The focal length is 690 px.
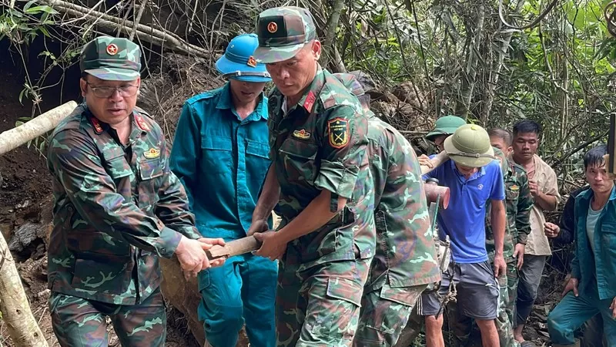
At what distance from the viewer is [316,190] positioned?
3.14m

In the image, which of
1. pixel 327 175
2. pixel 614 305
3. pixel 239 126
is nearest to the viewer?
pixel 327 175

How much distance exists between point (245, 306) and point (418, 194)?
4.14 ft

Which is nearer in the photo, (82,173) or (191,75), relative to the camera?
(82,173)

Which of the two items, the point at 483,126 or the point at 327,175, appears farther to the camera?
the point at 483,126

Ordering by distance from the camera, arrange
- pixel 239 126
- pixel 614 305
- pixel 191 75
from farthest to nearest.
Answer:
pixel 191 75 → pixel 614 305 → pixel 239 126

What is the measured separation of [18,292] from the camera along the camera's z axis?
3.62 meters

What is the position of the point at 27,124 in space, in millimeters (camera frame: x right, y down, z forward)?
(-1615, -281, 3984)

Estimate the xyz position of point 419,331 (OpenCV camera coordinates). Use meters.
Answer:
(0.88, 1.25, 5.45)

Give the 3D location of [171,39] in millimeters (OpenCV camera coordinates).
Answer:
(-1229, -1201, 6227)

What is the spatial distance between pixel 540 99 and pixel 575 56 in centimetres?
55

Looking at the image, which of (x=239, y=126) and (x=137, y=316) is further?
(x=239, y=126)

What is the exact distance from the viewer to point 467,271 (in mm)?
5105

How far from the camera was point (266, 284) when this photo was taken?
4.02 meters

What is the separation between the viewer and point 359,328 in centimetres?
339

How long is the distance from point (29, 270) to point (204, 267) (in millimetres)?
3361

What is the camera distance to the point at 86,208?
3.08 metres

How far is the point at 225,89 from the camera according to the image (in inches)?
162

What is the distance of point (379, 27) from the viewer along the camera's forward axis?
6.82 m

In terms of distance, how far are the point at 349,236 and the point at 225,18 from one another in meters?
3.92

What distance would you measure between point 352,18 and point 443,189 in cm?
302

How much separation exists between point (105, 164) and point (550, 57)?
5468 mm

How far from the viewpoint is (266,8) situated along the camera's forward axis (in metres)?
6.31
